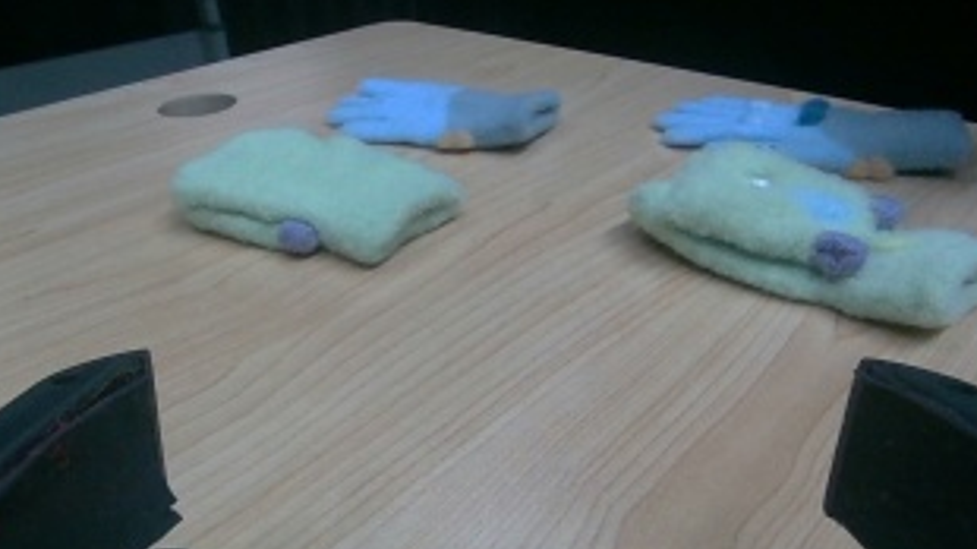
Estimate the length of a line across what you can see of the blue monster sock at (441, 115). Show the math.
Actual size: about 12.8 cm
Edges: (332, 108), (553, 123)
Size in the image = sqrt((553 - 332)^2 + (123 - 108)^2) = 222 px
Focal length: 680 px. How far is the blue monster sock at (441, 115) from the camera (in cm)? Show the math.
Distance = focal length * actual size / size in the image = 680 * 12.8 / 222 = 39.2 cm
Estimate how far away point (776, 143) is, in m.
0.323
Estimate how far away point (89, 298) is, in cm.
24.9
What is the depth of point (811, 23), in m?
0.466
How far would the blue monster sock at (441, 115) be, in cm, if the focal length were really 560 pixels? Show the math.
Distance = focal length * actual size / size in the image = 560 * 12.8 / 222 = 32.3 cm
